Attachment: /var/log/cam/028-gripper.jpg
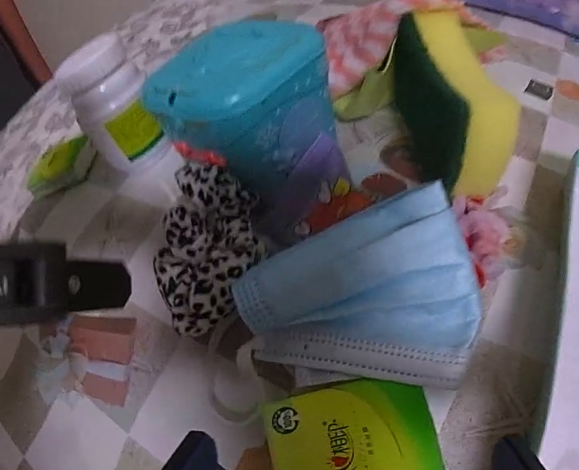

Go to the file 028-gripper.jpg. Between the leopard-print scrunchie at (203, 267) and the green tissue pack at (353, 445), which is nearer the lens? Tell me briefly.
Going with the green tissue pack.
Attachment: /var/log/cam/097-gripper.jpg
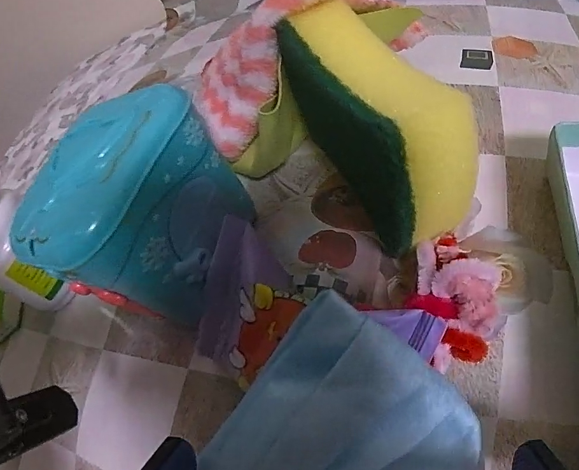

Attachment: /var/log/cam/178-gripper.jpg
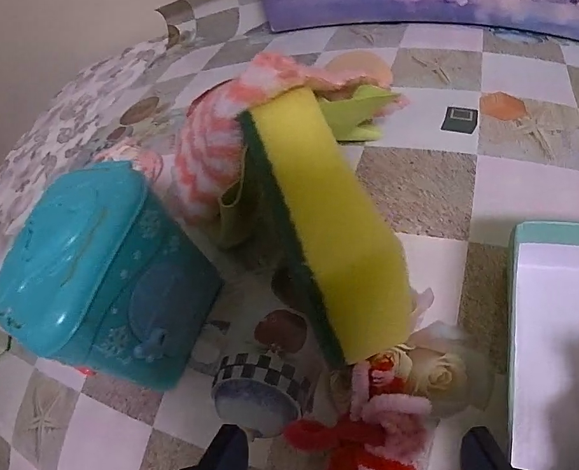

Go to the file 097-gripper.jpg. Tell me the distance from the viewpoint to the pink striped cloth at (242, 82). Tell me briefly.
The pink striped cloth at (242, 82) sits about 16.8 centimetres away.
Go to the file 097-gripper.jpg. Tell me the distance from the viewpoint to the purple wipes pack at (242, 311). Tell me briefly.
12.7 centimetres, roughly.
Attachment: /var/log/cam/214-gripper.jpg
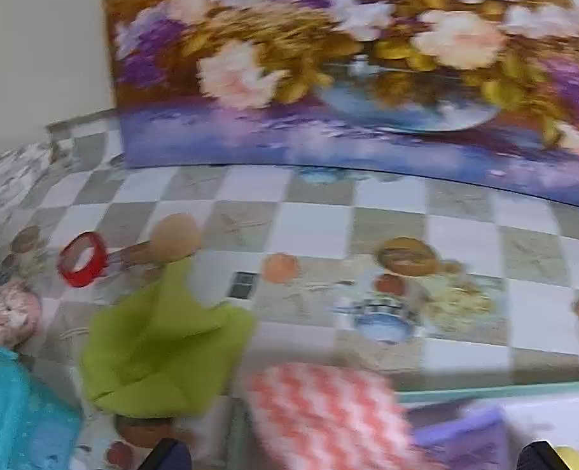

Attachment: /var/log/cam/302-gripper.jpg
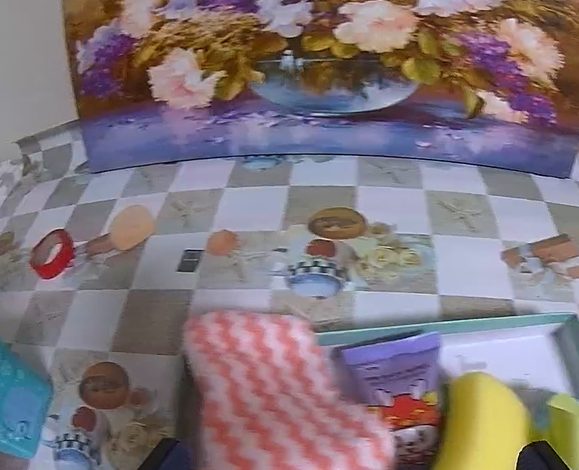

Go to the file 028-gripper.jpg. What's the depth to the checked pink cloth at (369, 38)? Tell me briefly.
Roughly 20.2 centimetres from the viewpoint.
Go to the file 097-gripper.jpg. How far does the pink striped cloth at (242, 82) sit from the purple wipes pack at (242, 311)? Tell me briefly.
Close to 10.4 centimetres.
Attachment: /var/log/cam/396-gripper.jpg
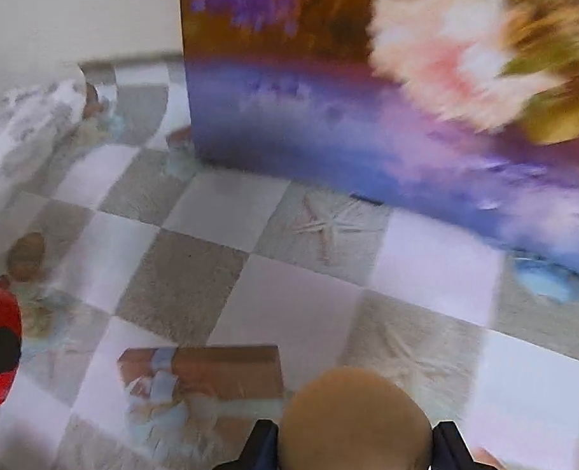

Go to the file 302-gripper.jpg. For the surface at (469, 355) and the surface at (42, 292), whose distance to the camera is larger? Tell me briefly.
Looks like the surface at (42, 292).
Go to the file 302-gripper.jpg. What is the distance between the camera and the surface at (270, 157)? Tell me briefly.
Maybe 43.2 centimetres.
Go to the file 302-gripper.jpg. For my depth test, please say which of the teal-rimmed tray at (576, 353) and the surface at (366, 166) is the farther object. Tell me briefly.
The surface at (366, 166) is more distant.
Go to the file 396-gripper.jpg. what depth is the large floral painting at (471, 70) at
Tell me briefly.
About 15.3 centimetres from the camera.
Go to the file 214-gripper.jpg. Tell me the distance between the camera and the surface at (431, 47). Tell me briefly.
30.6 centimetres from the camera.
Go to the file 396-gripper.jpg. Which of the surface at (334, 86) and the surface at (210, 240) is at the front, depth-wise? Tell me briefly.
Closer: the surface at (334, 86)
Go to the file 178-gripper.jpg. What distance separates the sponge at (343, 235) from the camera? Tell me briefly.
The camera is 10.6 centimetres from the sponge at (343, 235).
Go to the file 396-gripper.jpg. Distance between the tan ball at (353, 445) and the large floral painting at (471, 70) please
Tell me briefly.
About 16.0 centimetres apart.
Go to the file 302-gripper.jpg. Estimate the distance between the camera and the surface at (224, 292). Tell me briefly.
The surface at (224, 292) sits about 31.6 centimetres away.
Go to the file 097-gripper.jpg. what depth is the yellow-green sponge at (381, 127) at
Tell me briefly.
Its depth is about 10.0 centimetres.
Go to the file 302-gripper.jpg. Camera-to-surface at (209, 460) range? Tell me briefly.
16.3 centimetres or so.
